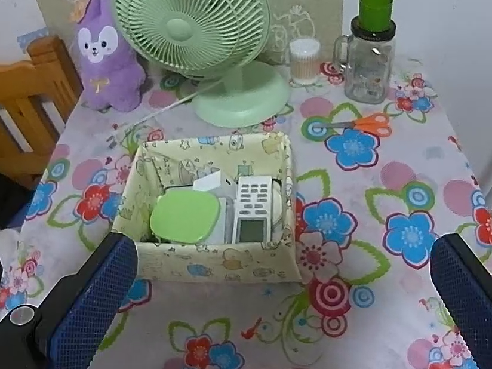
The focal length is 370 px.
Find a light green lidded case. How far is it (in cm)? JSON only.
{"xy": [185, 215], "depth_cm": 43.4}
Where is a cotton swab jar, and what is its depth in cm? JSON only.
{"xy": [304, 60], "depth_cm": 63.8}
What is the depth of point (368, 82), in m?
0.590
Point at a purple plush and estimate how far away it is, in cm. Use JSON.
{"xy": [104, 57], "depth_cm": 59.0}
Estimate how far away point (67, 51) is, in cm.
66.8
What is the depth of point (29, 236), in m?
0.465
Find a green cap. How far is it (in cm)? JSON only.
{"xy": [376, 12], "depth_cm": 51.2}
